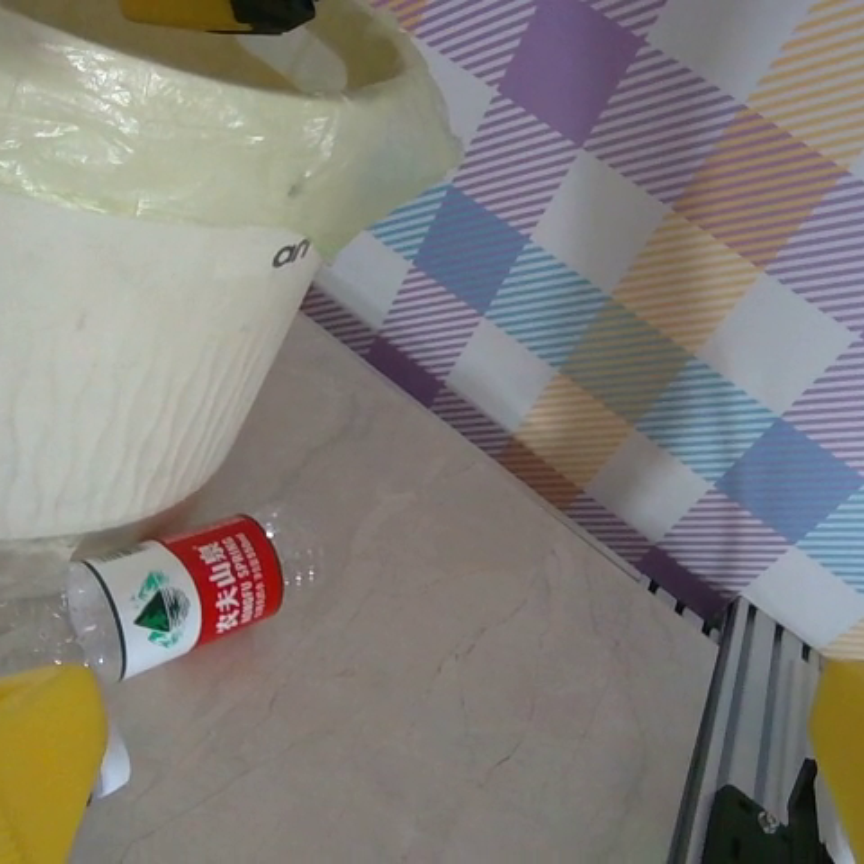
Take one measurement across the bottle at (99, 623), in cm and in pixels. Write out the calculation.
True span: about 6.0 cm
Endpoints: (82, 562), (116, 681)
Span in the image = sqrt((116 - 82)^2 + (681 - 562)^2) = 124 px
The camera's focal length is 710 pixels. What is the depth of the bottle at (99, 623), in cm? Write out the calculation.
Distance from the camera = focal length * true span / span in the image = 710 * 6.0 / 124 = 34.4 cm
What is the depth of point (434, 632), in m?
0.48
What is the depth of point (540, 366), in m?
0.67
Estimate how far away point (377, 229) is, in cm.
69.1
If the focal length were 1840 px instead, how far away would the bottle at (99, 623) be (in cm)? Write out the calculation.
Distance from the camera = focal length * true span / span in the image = 1840 * 6.0 / 124 = 89.0 cm
